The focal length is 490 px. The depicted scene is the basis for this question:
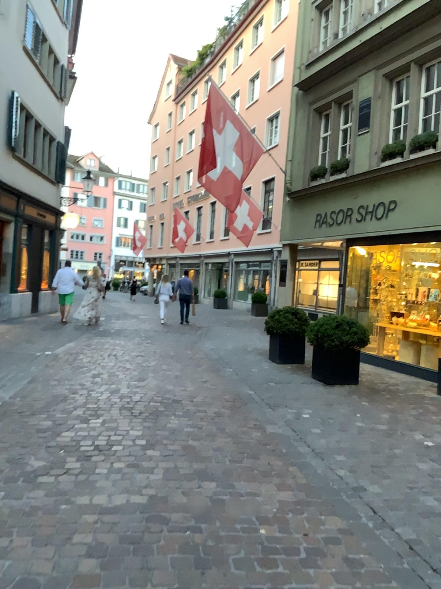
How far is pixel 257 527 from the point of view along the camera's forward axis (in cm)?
271

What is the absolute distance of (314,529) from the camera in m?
2.75

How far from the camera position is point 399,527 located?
287 cm

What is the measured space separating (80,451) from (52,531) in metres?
1.18

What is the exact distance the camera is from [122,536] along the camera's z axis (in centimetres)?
246

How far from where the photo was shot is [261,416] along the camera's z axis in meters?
4.87

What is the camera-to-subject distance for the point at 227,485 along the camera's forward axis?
3209mm

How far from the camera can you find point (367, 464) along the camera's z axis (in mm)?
3842

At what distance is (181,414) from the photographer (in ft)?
15.5

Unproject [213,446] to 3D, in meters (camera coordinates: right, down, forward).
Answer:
(-0.05, 1.26, 3.92)

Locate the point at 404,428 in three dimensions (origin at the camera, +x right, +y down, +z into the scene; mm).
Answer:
(1800, 1361, 4785)

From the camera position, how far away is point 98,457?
351cm

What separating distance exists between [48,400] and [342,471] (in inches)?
116

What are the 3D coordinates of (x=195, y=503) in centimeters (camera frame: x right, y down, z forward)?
(-14, 127, 290)
